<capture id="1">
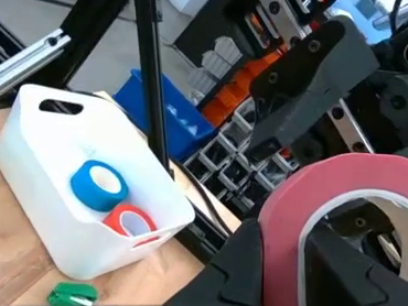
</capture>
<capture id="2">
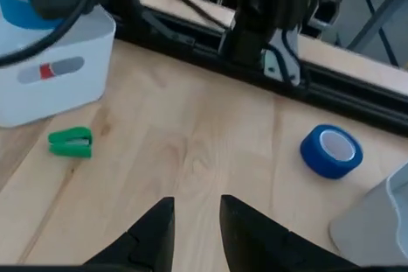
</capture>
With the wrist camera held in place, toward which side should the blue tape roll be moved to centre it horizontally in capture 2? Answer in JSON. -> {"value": "left"}
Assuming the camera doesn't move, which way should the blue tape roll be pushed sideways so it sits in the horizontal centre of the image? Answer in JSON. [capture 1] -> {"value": "right"}
